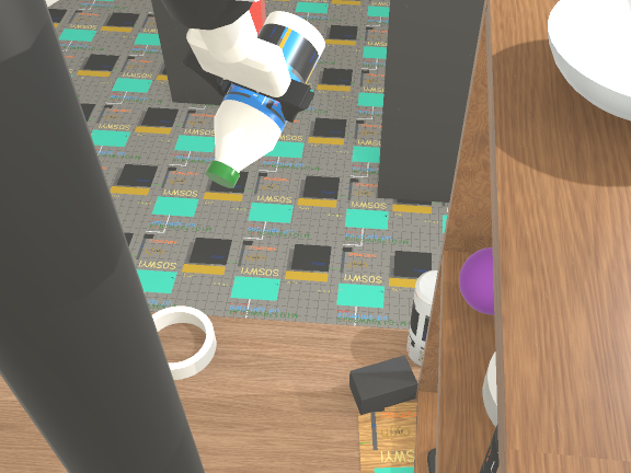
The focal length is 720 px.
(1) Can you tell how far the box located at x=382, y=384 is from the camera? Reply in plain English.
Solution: In this image, the depth of the box located at x=382, y=384 is roughly 82.6 centimetres.
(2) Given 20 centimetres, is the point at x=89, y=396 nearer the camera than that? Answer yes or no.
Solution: No
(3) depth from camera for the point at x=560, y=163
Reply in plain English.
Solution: The distance from the camera to the point at x=560, y=163 is 35.4 centimetres.
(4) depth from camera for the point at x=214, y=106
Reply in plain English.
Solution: Measured from the camera, the point at x=214, y=106 is 263.6 centimetres away.
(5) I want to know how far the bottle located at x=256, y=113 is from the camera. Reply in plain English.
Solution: In camera coordinates, the bottle located at x=256, y=113 has a depth of 67.2 centimetres.
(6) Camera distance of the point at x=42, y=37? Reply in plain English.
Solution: The point at x=42, y=37 is at a depth of 22.3 centimetres.
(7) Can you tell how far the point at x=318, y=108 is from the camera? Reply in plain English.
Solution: The camera is separated from the point at x=318, y=108 by 262.0 centimetres.
